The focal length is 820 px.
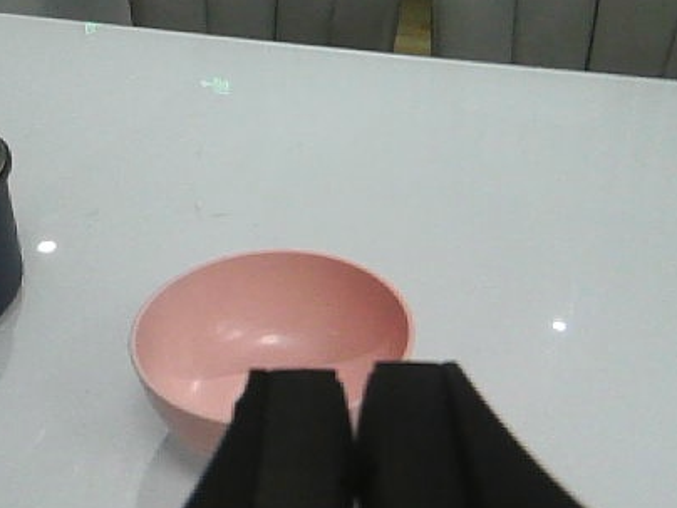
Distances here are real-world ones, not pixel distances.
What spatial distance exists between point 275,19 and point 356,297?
3.345ft

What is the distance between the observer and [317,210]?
2.000 feet

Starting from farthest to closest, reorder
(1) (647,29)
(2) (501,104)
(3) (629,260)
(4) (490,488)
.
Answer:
(1) (647,29) → (2) (501,104) → (3) (629,260) → (4) (490,488)

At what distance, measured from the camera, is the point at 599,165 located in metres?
0.670

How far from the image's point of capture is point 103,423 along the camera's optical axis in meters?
0.426

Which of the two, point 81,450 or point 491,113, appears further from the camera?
point 491,113

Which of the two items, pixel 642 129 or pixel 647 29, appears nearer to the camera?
pixel 642 129

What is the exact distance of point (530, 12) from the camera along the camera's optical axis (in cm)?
120.4

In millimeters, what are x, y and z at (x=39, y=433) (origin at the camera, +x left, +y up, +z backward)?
(149, -89, -420)

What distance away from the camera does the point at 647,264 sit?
0.544 metres

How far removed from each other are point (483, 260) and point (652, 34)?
0.775 metres

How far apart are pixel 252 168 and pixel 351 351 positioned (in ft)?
0.890

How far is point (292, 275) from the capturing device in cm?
46.1

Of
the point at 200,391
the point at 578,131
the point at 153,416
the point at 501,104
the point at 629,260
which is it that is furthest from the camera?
the point at 501,104

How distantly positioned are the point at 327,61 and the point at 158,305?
53.5 centimetres

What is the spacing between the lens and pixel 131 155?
693 millimetres

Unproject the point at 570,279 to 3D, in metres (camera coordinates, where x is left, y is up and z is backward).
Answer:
(-0.149, -0.016, -0.530)

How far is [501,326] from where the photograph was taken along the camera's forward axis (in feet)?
1.607

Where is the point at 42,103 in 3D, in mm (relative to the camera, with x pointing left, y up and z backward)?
(287, 146, -794)

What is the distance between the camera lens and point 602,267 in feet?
1.774

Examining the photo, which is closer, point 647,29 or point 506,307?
point 506,307

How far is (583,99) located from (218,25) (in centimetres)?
76.1
